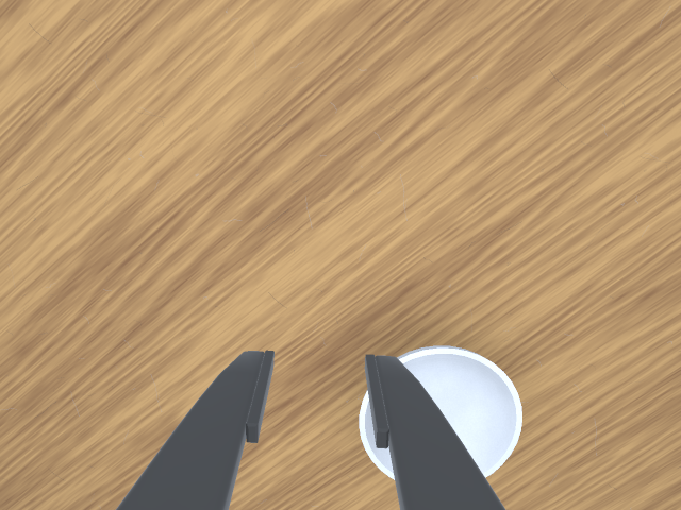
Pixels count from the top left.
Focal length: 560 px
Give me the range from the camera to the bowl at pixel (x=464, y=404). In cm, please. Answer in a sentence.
The distance between the lens and the bowl at pixel (x=464, y=404) is 31.3 centimetres.
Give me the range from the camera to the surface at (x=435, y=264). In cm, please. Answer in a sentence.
The distance between the lens and the surface at (x=435, y=264) is 29.6 centimetres.
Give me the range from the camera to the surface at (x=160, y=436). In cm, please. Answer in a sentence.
The distance between the lens and the surface at (x=160, y=436) is 32.0 centimetres.
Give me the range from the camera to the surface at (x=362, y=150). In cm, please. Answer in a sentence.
The distance between the lens and the surface at (x=362, y=150) is 28.0 centimetres.
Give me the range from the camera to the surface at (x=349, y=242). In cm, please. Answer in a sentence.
The distance between the lens and the surface at (x=349, y=242) is 29.2 centimetres.
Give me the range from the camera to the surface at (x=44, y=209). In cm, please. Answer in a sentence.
The distance between the lens and the surface at (x=44, y=209) is 28.3 centimetres.
